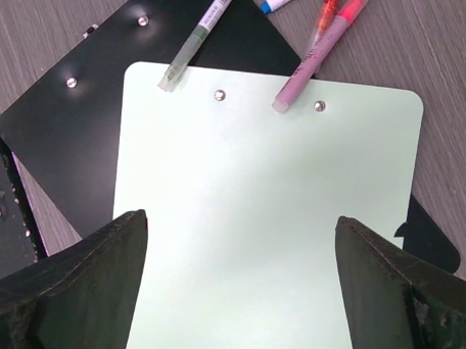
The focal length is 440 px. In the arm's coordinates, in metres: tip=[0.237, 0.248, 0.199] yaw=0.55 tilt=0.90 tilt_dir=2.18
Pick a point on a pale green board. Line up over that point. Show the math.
Pale green board: at (245, 176)
Where the gripper would land: (259, 201)
Gap right in the picture: about -0.010 m
Gap up in the picture: about 0.019 m
Picture right, in the arm's axes = (cos(yaw), sin(yaw)) = (cos(0.55), sin(0.55)) = (0.853, 0.523)
Picture up, in the arm's axes = (-sin(yaw), cos(yaw)) = (-0.523, 0.853)
Move = gap right * picture right + gap up * picture up = -0.010 * (0.853, 0.523) + 0.019 * (-0.523, 0.853) = (-0.018, 0.011) m
Target = tip + move = (0.237, 0.248) + (-0.018, 0.011) = (0.219, 0.259) m
Distance to move = sqrt((-0.018)^2 + 0.011^2) = 0.021 m
Lined up to begin with (within 0.02 m)? 0.021 >= 0.02, so no
